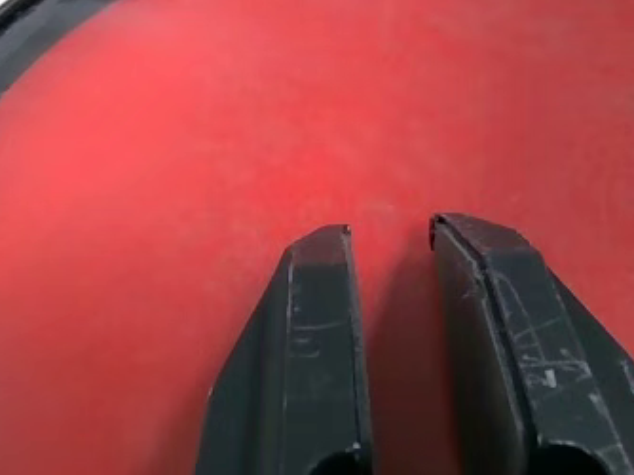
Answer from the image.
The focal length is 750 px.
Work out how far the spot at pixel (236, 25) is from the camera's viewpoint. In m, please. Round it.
I'd estimate 0.14 metres.
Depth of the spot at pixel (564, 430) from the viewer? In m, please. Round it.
The spot at pixel (564, 430) sits about 0.06 metres away.
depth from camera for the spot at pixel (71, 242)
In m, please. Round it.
The camera is 0.12 metres from the spot at pixel (71, 242).
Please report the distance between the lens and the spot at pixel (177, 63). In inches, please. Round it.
Approximately 5 inches.
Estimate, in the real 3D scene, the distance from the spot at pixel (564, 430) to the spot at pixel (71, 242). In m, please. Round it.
My estimate is 0.08 metres.
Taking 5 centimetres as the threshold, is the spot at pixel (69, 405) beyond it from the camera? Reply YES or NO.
YES
